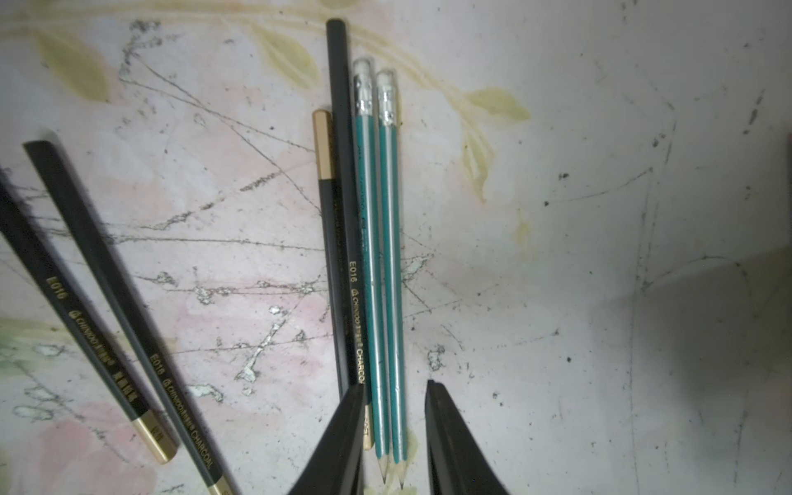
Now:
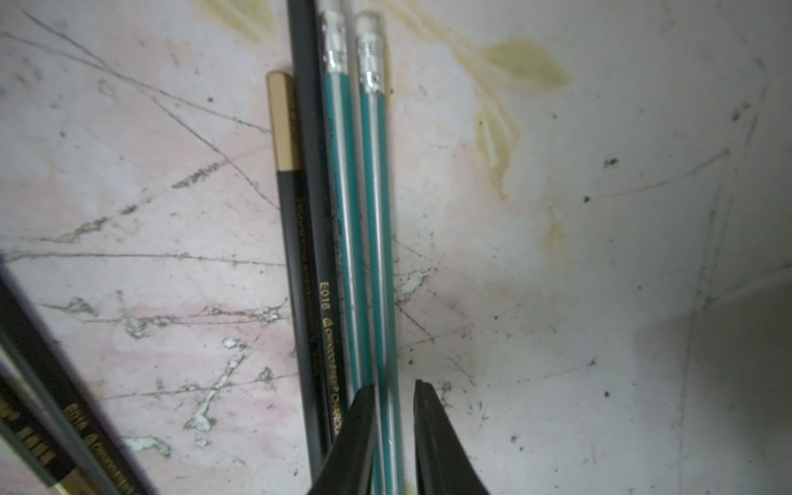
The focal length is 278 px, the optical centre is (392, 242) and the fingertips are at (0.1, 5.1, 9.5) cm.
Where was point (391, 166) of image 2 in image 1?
[400, 177]
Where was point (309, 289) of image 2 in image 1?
[339, 267]
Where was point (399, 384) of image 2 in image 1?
[404, 346]
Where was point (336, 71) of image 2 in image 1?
[365, 114]
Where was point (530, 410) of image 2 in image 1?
[507, 371]
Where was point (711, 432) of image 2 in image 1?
[655, 393]
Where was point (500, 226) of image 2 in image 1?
[481, 222]
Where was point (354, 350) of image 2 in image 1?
[371, 316]
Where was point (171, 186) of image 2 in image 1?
[239, 189]
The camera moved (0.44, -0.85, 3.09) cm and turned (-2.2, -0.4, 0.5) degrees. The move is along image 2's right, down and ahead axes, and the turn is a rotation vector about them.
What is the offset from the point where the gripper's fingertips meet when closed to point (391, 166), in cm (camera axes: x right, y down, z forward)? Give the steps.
In image 1: (400, 177)
Lens distortion: small
With the camera's turn undone = (400, 177) rotated by (2.2, 0.4, -0.5) degrees = (401, 166)
Parallax in x = 401 - 391 = 10 px
Pixels from centre = 401 - 392 = 9 px
Depth = (focal length · move right - pixels from centre · move ahead) / parallax = (278 · 0.44 - 9 · 3.09) / 10 = (122.32 - 27.81) / 10 = 94.51 / 10 = 9.5 cm
Right of the camera ≈ 0.0 cm
Down from the camera ≈ -2.4 cm
Offset = (right, down, depth) - fingertips = (0.0, -2.4, 9.5) - (0.1, 5.1, 9.5) = (-0.1, -7.5, 0.0) cm
Between the fingers? no
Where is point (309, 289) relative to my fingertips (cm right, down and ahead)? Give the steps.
In image 1: (339, 267)
Lens distortion: small
With the camera's turn undone = (339, 267) rotated by (2.2, 0.4, -0.5) degrees = (341, 257)
Parallax in x = 341 - 309 = 32 px
Pixels from centre = 341 - 392 = -51 px
Depth = (focal length · move right - pixels from centre · move ahead) / parallax = (278 · 0.44 - (-51) · 3.09) / 32 = (122.32 - (-157.59)) / 32 = 279.91 / 32 = 8.7 cm
Right of the camera = (x - centre x) · depth / focal length = (309 - 392) · 8.7 / 278 = -2.6 cm
Down from the camera = (y - centre y) · depth / focal length = (289 - 242) · 8.7 / 278 = 1.5 cm
Offset = (right, down, depth) - fingertips = (-2.6, 1.5, 8.7) - (0.1, 5.1, 9.5) = (-2.7, -3.6, -0.8) cm
Between the fingers? no
